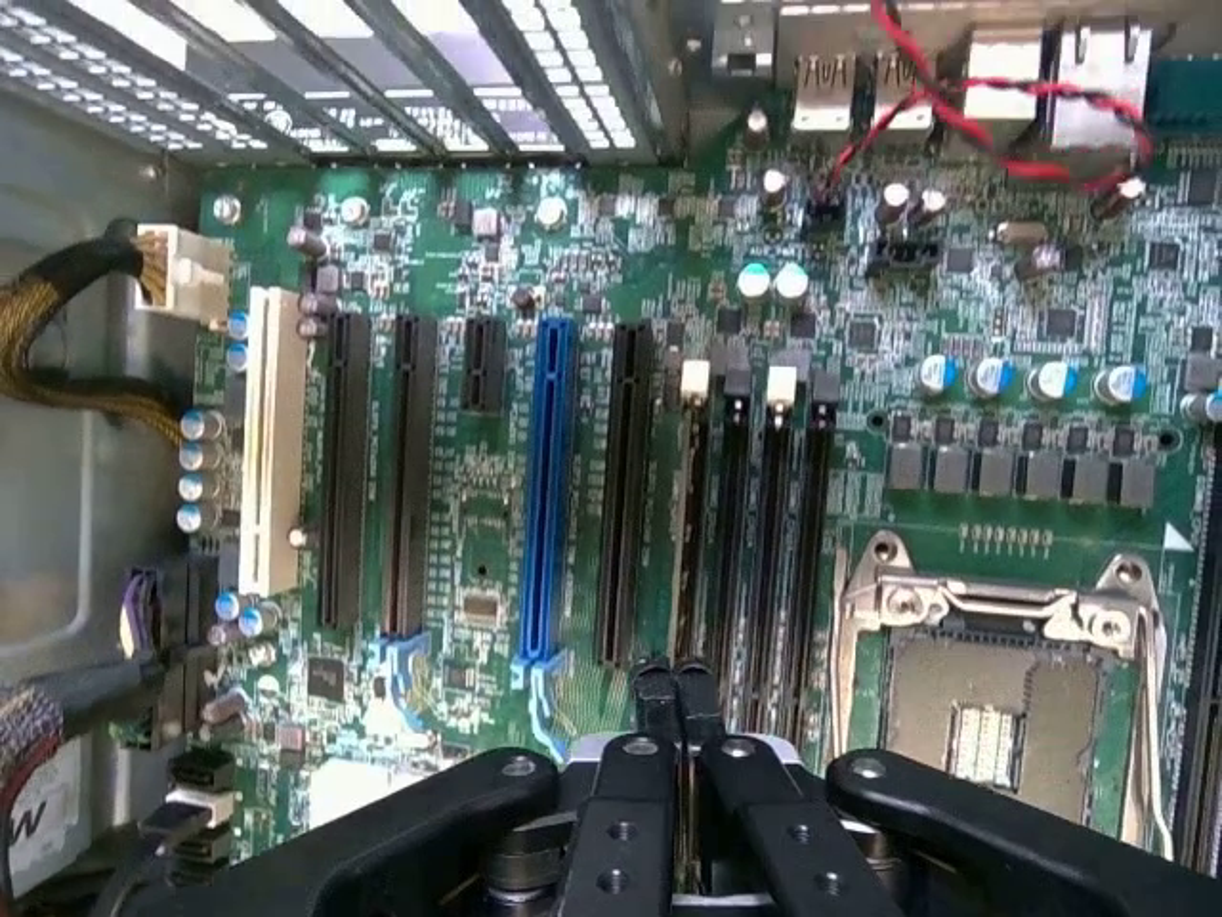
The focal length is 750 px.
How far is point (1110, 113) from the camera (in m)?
0.150
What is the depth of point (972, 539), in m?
0.185
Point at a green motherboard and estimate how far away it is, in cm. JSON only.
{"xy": [961, 486], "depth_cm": 18.0}
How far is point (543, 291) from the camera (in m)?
0.205
